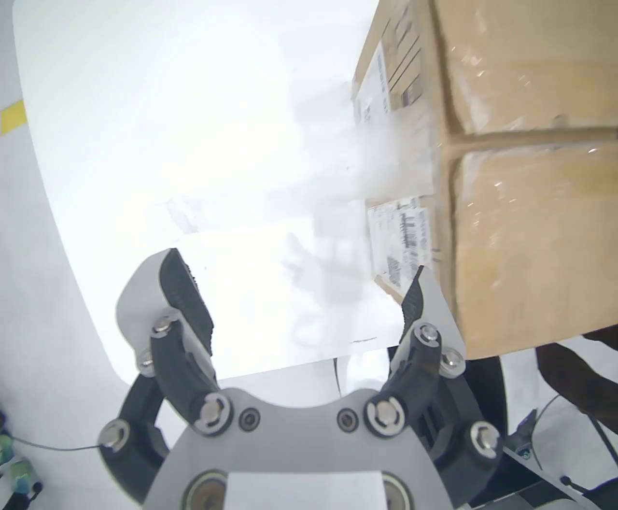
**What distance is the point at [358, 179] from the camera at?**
Around 0.271 metres

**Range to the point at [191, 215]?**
Around 0.277 metres

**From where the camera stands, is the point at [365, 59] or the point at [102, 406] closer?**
The point at [365, 59]

